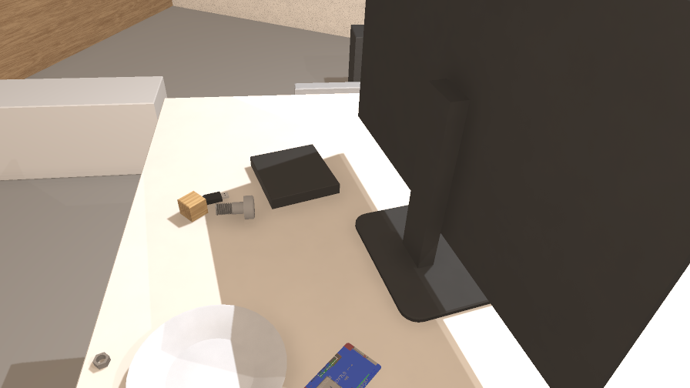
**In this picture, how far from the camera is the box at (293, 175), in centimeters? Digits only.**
86.1

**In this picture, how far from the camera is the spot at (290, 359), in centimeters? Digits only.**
60.7

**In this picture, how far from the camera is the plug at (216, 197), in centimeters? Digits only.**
82.6

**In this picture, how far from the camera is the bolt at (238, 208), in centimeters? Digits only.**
78.3

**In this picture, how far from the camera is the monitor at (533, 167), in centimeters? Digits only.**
47.5

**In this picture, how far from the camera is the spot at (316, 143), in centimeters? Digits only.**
98.3

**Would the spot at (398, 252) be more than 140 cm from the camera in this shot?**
No.

